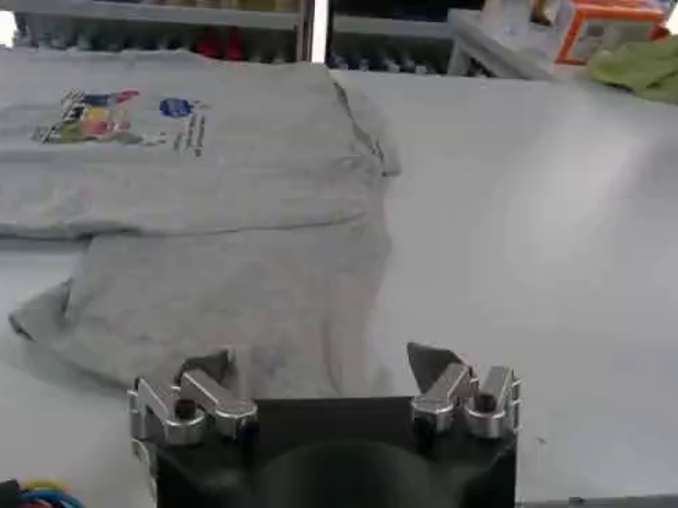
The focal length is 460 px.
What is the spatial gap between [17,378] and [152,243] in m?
0.112

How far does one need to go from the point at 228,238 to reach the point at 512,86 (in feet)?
1.784

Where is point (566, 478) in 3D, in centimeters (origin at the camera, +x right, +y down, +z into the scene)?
(9.8, 9.7, 20.1)

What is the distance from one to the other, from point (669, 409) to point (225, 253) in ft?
0.839

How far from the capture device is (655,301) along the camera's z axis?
1.012ft

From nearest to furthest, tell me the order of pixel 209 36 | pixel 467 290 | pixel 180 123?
pixel 467 290 → pixel 180 123 → pixel 209 36

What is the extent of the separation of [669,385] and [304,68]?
1.741ft

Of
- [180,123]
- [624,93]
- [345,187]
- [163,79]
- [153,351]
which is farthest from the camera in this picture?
[624,93]

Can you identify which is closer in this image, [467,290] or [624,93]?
[467,290]

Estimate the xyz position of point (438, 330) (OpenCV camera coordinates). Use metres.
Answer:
(0.056, 0.043, 0.262)

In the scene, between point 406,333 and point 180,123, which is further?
point 180,123

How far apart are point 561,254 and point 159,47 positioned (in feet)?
4.765

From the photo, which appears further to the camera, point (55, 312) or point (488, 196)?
point (488, 196)

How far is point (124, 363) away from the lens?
21.3 cm

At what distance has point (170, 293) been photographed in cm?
25.4

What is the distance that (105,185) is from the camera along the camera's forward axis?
338mm

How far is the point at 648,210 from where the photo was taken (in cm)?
41.1

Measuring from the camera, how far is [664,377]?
0.255 meters

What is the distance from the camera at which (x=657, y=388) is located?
24.8cm

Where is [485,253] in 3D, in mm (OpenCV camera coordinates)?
(102, 0, 329)

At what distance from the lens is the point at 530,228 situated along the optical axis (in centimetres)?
36.4

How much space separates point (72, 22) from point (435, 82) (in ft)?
4.204

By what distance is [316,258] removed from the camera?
295mm
